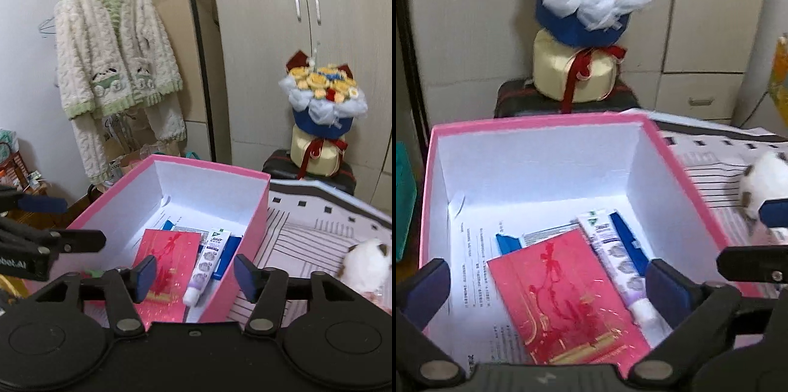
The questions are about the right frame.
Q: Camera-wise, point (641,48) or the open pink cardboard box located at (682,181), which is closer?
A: the open pink cardboard box located at (682,181)
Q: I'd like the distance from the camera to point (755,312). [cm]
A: about 8.5 cm
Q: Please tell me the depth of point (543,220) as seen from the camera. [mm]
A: about 375 mm
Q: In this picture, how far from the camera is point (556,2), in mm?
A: about 589 mm
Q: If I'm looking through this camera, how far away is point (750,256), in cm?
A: about 17.2 cm
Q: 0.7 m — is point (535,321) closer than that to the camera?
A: yes
